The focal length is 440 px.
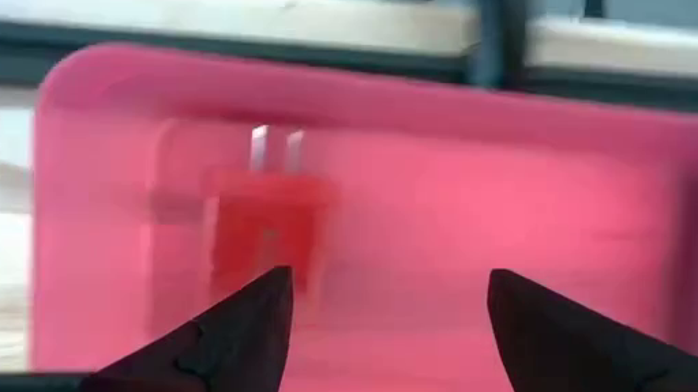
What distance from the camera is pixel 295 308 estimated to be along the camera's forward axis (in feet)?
0.61

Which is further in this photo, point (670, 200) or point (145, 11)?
point (670, 200)

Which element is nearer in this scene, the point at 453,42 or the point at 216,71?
the point at 216,71

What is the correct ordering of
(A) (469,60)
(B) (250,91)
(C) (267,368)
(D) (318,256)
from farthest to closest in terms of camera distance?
(D) (318,256)
(A) (469,60)
(B) (250,91)
(C) (267,368)

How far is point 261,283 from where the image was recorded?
0.307 ft

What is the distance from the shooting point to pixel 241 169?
179 millimetres

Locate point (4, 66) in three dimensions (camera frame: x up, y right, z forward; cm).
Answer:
(4.7, -12.5, 16.0)

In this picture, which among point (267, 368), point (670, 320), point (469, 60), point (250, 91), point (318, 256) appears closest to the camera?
point (267, 368)

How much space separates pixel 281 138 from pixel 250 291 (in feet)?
0.33

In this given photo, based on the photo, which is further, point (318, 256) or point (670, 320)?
point (670, 320)

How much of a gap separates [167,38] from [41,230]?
90 mm

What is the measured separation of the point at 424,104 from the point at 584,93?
8.8 centimetres

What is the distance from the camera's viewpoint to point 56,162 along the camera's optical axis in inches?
4.70

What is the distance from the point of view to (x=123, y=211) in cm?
17.4

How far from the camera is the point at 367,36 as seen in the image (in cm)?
18.3

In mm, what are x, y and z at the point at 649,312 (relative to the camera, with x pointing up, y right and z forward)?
(-56, 146, 209)

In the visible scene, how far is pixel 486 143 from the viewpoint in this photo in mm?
190

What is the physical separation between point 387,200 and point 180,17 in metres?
0.11

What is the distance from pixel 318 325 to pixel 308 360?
0.02 metres

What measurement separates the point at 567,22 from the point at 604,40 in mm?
19

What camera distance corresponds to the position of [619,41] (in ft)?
0.65

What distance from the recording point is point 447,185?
19.2 centimetres

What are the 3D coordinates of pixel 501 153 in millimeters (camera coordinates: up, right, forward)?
(19, 66, 193)
